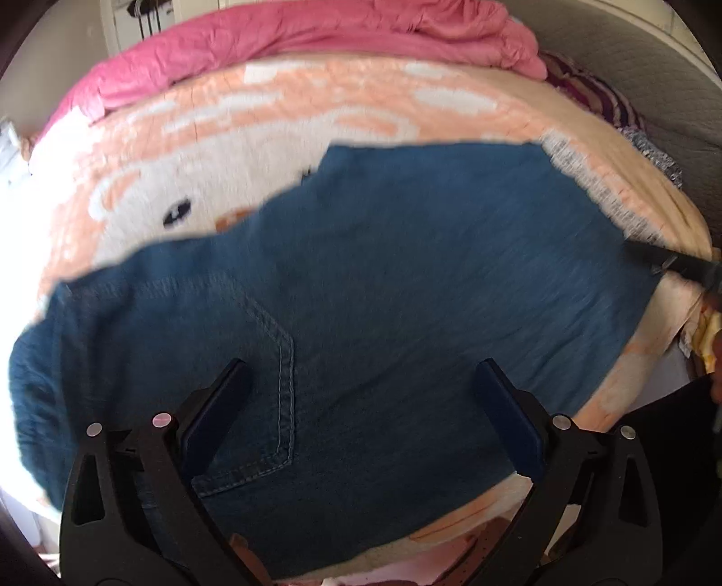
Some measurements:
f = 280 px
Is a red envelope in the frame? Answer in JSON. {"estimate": false}
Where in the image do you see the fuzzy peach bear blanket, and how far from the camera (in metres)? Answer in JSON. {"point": [271, 113], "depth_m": 0.272}
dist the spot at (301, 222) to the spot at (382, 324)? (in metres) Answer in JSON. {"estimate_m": 0.072}
